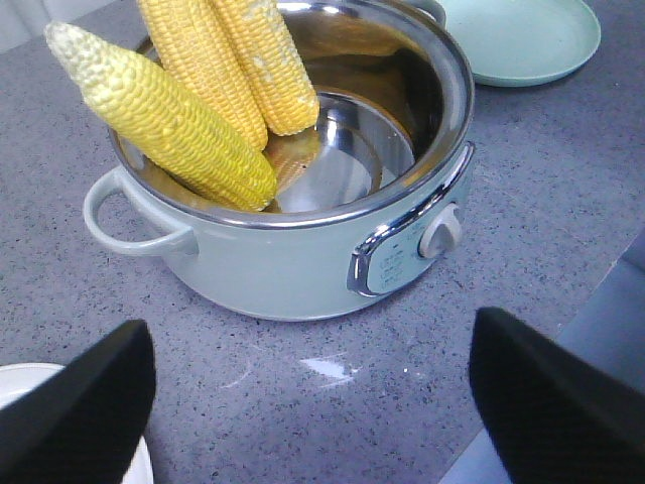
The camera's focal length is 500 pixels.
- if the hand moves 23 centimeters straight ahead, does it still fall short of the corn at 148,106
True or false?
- False
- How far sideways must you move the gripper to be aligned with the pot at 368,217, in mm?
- My estimate is 33 millimeters right.
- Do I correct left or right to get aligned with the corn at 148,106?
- Going by the photo, left.
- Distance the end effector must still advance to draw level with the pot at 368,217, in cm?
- Approximately 15.1 centimeters.
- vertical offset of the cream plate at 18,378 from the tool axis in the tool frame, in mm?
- Shift 146 millimeters down.
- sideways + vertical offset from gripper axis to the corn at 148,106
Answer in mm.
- Move the gripper 82 millimeters left and 32 millimeters up.
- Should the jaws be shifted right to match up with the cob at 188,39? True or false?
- False
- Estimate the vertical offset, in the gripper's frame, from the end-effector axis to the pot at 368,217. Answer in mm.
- The up/down move of the end effector in its own frame that lines it up with the pot at 368,217 is 25 millimeters down.
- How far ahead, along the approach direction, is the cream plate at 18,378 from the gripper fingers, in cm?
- 17.3 centimeters in the pointing direction.
